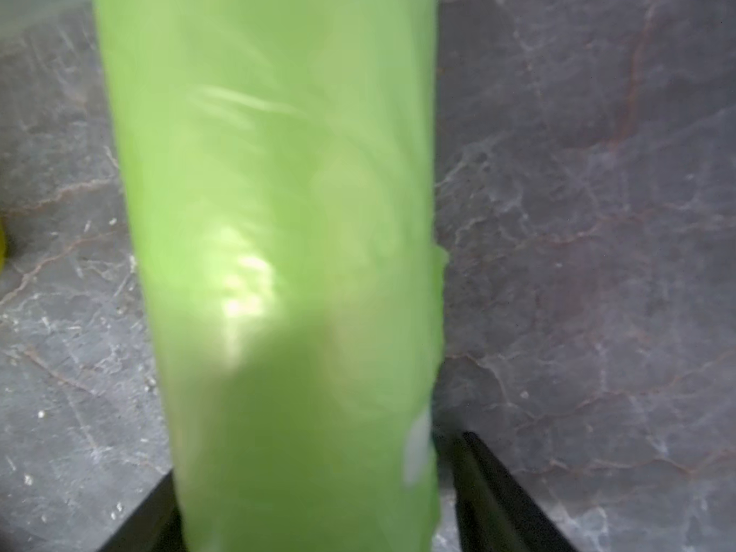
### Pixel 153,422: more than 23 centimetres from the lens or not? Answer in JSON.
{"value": false}

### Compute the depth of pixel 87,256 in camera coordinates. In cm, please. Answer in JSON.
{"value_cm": 9.2}

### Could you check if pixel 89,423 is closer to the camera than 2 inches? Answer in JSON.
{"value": false}

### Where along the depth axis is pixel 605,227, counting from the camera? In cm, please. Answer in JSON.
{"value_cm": 8.8}

